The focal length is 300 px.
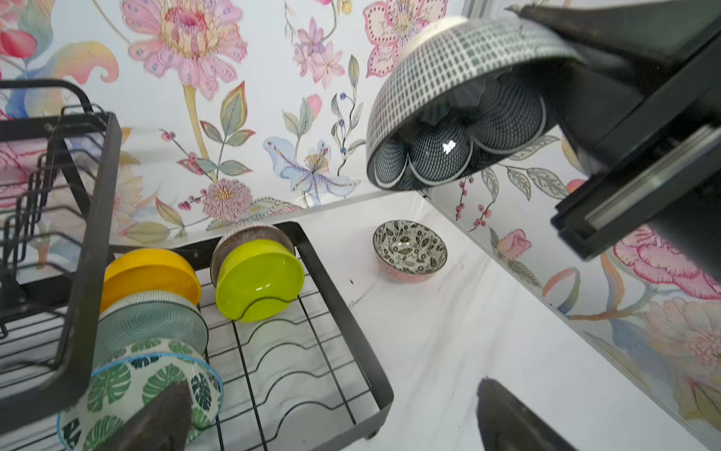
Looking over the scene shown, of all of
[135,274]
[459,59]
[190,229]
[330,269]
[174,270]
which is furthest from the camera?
[190,229]

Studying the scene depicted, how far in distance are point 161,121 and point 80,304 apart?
399mm

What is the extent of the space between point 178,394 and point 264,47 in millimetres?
480

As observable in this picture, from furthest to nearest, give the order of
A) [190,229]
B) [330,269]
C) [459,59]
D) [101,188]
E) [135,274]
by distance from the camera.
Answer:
[190,229], [330,269], [135,274], [101,188], [459,59]

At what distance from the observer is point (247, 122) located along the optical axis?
49.4 cm

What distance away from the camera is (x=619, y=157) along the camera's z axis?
4.29 inches

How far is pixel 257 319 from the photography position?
1.244 feet

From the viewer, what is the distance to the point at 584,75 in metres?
0.123

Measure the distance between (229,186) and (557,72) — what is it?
0.520 m

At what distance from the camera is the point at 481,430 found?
97 mm

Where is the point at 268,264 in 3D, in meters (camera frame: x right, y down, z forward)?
(-0.123, 0.048, 0.382)

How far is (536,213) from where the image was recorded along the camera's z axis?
56.9 cm

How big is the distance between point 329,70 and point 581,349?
56.0 cm

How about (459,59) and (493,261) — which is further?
(493,261)

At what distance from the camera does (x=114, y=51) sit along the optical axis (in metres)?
0.356

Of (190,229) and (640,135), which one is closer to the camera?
(640,135)

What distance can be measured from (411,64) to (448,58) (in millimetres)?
19

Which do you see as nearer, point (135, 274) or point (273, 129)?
point (135, 274)

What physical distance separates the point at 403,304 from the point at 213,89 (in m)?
0.424

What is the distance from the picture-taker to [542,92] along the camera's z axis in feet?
0.455

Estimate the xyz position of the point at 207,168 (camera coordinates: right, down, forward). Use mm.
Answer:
(-269, -93, 498)

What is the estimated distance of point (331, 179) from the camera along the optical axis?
2.142 feet

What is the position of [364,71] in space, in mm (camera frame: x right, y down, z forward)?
(3, -262, 550)
